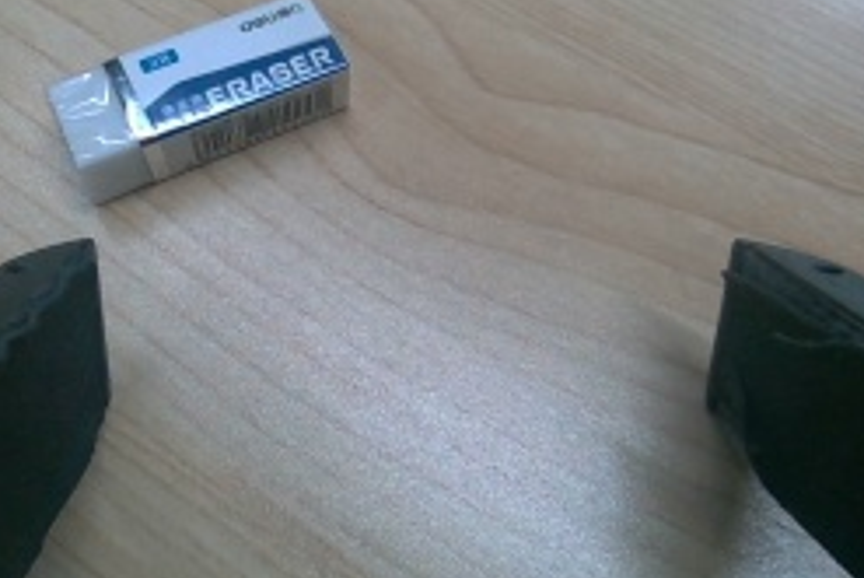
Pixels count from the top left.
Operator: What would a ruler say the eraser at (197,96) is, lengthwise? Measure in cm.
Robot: ~4.4 cm
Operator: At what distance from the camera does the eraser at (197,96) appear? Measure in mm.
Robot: ~115 mm
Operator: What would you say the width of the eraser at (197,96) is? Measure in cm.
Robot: ~1.9 cm
